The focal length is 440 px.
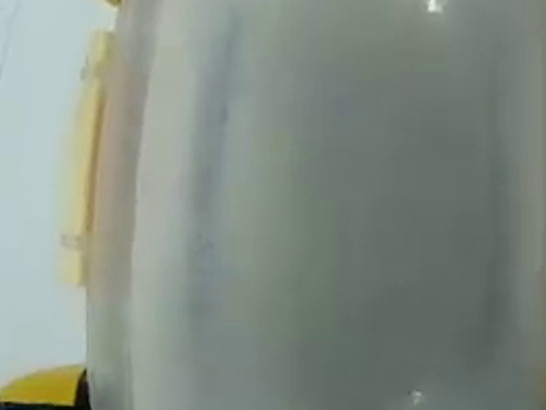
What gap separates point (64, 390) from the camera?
0.090m

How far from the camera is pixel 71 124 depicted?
0.193m

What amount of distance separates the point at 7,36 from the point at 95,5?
79 mm

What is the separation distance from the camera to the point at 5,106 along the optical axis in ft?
0.702

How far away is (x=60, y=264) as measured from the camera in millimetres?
193

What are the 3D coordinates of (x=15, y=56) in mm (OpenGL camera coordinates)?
(-155, 82, -214)

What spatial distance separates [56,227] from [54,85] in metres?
0.071

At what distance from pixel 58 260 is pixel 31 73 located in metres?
0.102

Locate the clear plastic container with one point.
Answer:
(340, 188)

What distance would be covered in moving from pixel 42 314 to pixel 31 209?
5.3 cm

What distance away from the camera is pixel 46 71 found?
0.203m

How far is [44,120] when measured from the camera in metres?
0.201

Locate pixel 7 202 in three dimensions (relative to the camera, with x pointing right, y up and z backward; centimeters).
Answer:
(-14.7, -0.2, -20.9)

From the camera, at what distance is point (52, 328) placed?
19.4 centimetres

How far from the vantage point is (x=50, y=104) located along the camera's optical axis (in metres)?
0.200
